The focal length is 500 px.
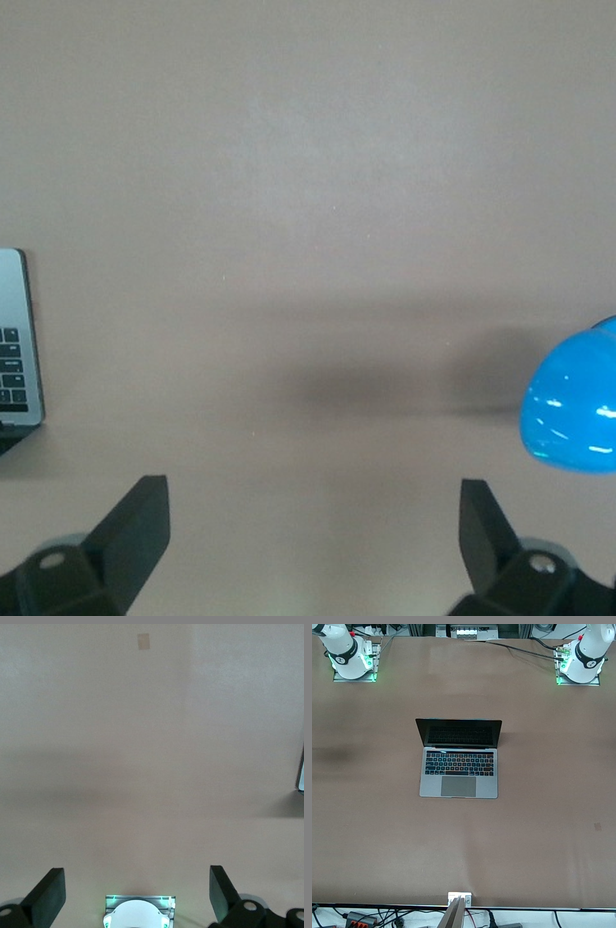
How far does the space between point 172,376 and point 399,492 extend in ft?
1.015

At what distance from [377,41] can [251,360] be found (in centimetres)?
37.6

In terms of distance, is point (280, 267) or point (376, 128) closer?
point (376, 128)

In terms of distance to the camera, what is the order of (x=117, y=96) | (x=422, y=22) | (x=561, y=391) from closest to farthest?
(x=561, y=391) < (x=422, y=22) < (x=117, y=96)

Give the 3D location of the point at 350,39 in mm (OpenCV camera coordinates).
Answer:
(45, -282, 518)

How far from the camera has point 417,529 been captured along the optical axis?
61.1 cm

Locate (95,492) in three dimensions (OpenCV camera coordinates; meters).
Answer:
(-0.264, 0.230, 0.641)

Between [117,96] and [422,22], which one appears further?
[117,96]

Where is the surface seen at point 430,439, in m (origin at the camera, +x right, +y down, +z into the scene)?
(0.148, 0.159, 0.588)

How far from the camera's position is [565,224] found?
52.8cm

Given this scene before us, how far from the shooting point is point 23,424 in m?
0.624

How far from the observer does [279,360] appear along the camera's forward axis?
0.587 metres

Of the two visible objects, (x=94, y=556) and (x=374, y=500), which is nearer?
(x=94, y=556)

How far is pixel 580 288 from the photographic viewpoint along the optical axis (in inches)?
21.22

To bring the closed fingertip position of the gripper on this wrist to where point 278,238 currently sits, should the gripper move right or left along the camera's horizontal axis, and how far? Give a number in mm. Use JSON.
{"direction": "left", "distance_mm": 37}

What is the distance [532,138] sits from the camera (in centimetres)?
51.6

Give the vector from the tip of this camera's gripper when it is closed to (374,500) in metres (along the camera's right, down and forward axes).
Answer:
(0.078, 0.180, 0.445)

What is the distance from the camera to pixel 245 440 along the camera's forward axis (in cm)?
61.0

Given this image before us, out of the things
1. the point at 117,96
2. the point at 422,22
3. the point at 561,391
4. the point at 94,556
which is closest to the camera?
the point at 94,556

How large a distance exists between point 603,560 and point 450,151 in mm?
543

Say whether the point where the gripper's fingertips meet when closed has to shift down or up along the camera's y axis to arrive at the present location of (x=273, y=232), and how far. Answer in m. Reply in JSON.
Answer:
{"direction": "up", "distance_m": 0.144}

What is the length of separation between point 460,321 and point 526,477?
0.214 meters

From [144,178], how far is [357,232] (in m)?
0.243

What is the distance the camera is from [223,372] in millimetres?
597

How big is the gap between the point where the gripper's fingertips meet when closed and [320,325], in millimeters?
413

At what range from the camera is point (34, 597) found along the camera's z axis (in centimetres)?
9.8

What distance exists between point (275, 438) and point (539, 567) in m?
0.526
